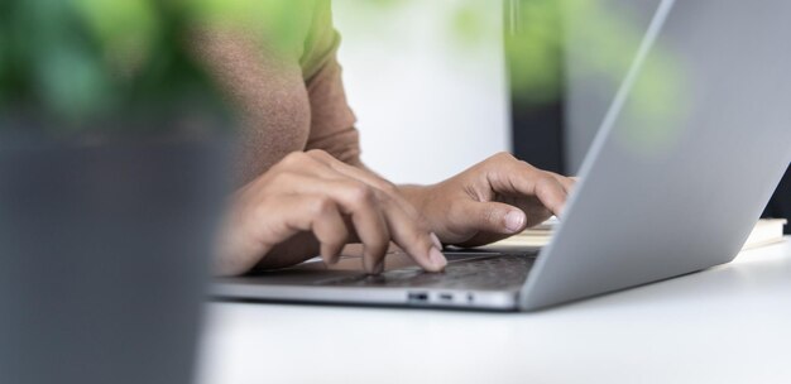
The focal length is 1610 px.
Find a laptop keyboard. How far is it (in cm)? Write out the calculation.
Location: (451, 276)
Edge pixels: (317, 283), (532, 265)
Apparent span = sqrt((532 - 317)**2 + (283 - 265)**2) = 216 px
Real span ~ 17.0 cm
Depth = focal length * real span / apparent span = 1610 * 17.0 / 216 = 126.7 cm
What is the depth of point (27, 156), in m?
0.67
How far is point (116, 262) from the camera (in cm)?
68.0
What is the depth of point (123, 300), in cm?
68.3
